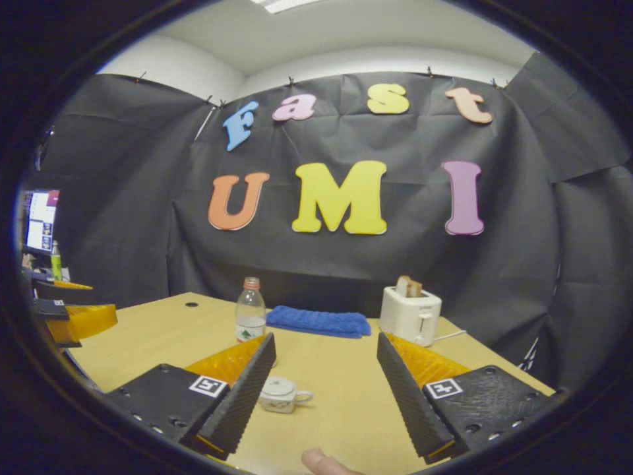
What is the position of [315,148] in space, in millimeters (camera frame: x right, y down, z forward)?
(-9, -426, 821)

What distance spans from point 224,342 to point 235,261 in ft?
1.481

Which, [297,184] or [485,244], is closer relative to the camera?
[485,244]

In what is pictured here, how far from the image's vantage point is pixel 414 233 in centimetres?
65.4

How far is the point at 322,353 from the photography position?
1.511 ft

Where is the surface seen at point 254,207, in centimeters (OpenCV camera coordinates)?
(-27.0, -14.7, 87.4)

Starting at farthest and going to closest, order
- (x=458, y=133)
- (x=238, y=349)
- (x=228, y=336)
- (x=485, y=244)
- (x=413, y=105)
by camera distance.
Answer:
1. (x=413, y=105)
2. (x=458, y=133)
3. (x=485, y=244)
4. (x=228, y=336)
5. (x=238, y=349)

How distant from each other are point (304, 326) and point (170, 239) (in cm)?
91.5

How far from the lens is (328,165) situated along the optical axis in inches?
31.11

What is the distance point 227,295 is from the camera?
87.6cm

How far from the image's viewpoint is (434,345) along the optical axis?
0.457 m

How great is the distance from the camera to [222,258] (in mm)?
876

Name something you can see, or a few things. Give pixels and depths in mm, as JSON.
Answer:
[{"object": "blue towel", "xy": [317, 321], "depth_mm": 656}, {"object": "teapot", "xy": [281, 394], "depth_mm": 223}, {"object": "toaster", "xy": [410, 315], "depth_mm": 453}]

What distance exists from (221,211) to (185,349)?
71.0 centimetres

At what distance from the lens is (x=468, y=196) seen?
574mm

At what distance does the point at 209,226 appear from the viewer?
923 mm

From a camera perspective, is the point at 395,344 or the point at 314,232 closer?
the point at 395,344

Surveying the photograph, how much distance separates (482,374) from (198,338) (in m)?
0.629
